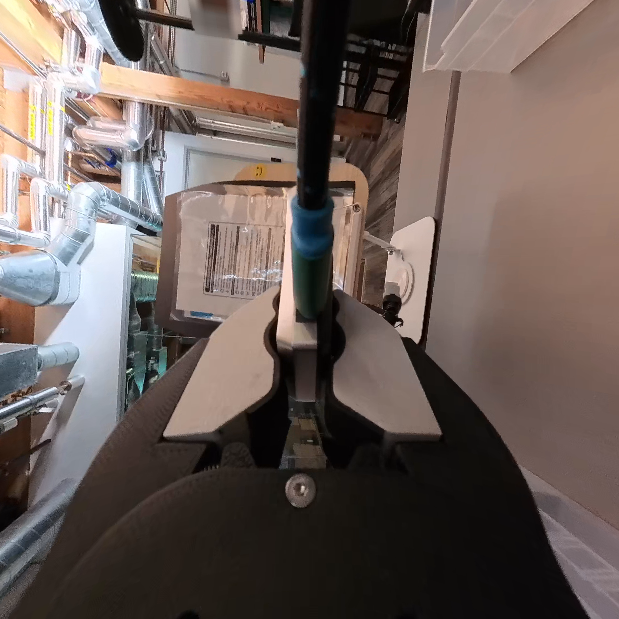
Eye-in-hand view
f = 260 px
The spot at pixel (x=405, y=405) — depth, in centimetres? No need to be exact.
7 centimetres
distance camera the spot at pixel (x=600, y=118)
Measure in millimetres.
211 millimetres
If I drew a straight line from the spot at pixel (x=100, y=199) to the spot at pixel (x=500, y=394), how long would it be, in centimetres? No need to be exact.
316 centimetres
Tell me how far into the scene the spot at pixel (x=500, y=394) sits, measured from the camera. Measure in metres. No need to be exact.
0.28 metres
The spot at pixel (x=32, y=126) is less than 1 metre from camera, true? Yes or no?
no
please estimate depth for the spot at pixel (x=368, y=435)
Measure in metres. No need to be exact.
0.07 metres
